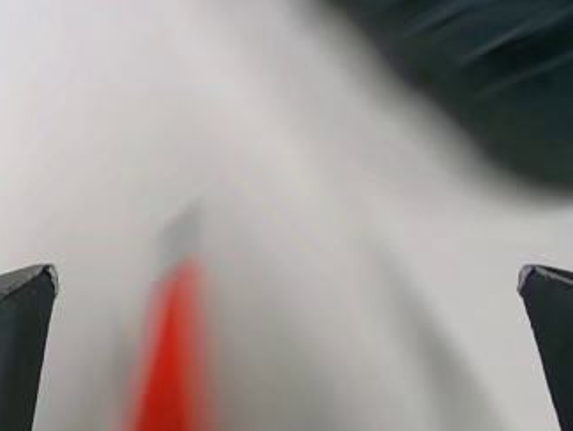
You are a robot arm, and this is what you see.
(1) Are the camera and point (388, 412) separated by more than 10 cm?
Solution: yes
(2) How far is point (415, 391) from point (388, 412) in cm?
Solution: 0.9 cm
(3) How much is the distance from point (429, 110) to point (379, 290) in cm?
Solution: 6.6 cm
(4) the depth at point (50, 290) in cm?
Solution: 10.1 cm
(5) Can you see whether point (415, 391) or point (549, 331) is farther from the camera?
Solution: point (415, 391)
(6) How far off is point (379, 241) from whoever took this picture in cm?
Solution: 19.9 cm
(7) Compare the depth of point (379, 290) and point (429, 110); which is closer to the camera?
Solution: point (379, 290)
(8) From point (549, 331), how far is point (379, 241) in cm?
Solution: 10.0 cm
